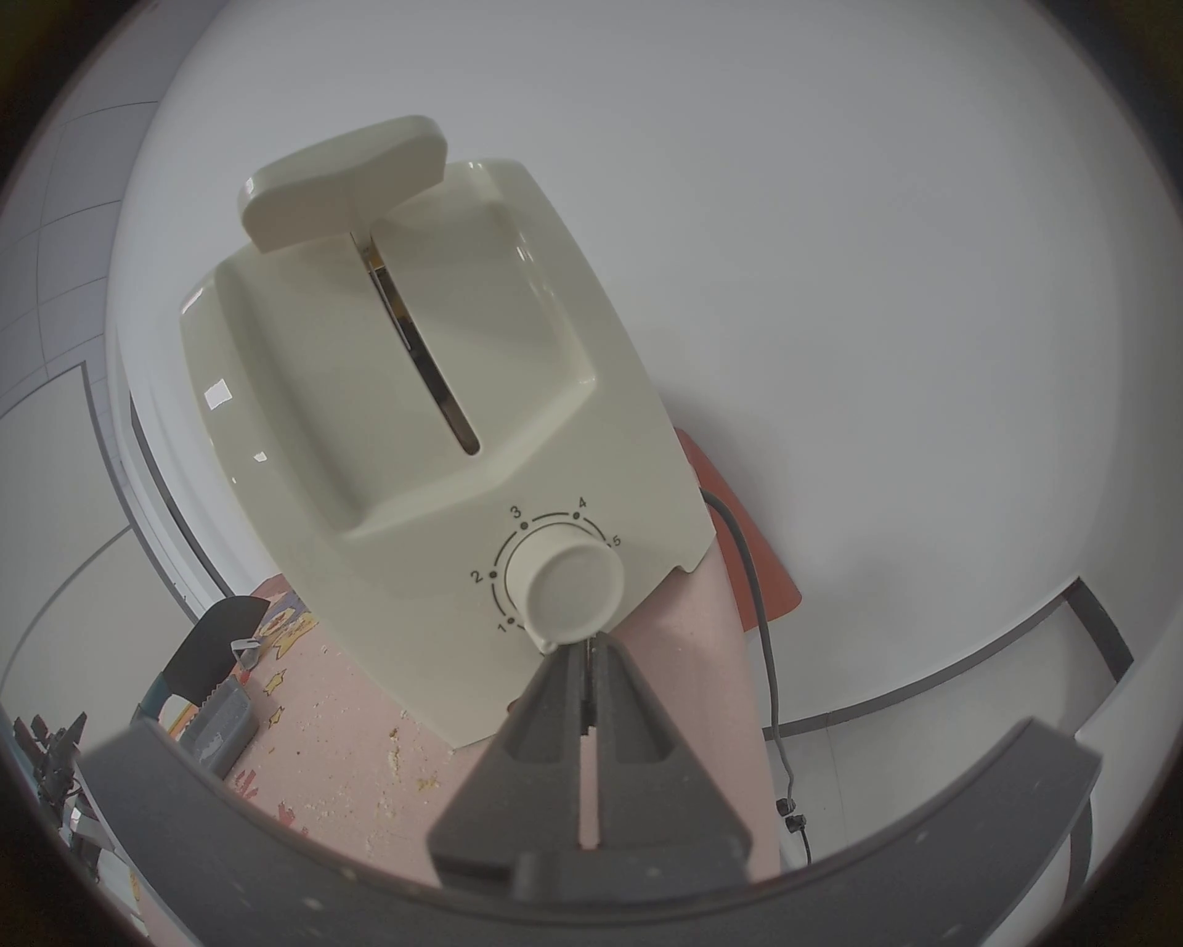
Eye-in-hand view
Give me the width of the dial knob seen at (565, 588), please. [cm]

2.9 cm

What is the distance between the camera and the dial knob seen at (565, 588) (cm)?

7.7 cm

